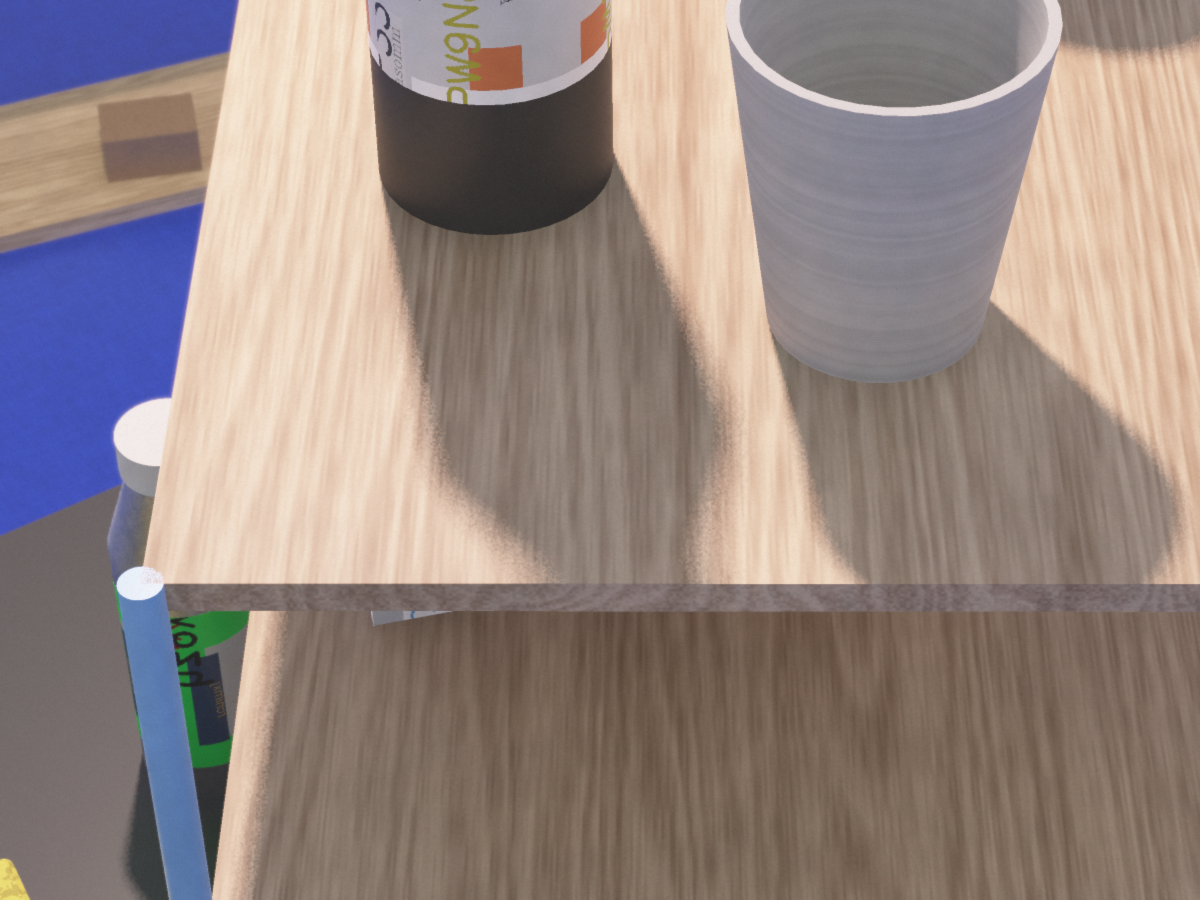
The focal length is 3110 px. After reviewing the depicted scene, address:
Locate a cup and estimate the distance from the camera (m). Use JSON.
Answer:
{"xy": [885, 183], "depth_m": 0.679}

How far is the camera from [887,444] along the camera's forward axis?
714mm

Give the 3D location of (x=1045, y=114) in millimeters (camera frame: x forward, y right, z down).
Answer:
(806, 115, -87)

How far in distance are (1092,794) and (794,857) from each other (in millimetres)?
82

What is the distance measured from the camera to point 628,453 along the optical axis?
71.3 cm

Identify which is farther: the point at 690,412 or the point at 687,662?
the point at 687,662

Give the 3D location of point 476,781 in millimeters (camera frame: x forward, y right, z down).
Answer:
(823, -33, 88)

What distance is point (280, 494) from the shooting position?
0.705m

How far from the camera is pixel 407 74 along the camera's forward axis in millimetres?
747

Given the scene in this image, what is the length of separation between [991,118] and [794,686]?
22.4 cm

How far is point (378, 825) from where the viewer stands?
812 millimetres

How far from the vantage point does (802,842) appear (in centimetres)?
80.7

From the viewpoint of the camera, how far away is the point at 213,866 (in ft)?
3.254

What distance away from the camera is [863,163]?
0.675 meters

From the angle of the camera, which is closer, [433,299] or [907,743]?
[433,299]

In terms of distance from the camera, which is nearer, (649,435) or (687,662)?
(649,435)

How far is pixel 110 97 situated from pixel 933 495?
7.146 ft

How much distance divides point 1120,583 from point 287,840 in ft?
0.803
